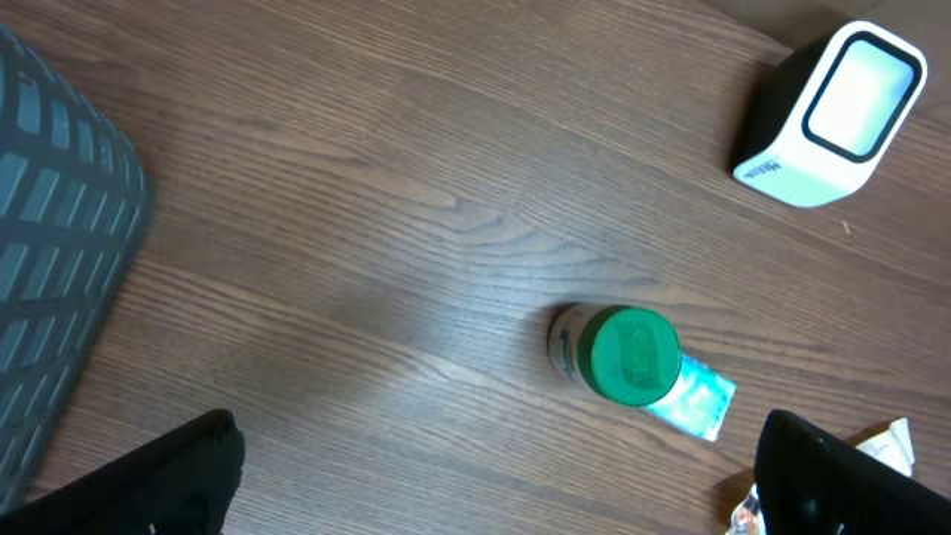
Query: I'm trying to aim at the grey basket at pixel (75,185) — tell me the sideways and up/down shift. (Unit: millimetres)
Result: left 187 mm / up 9 mm
Query: Tell me the along-axis distance from the gripper's tips to the grey basket. (Unit: millimetres)
Result: 146 mm
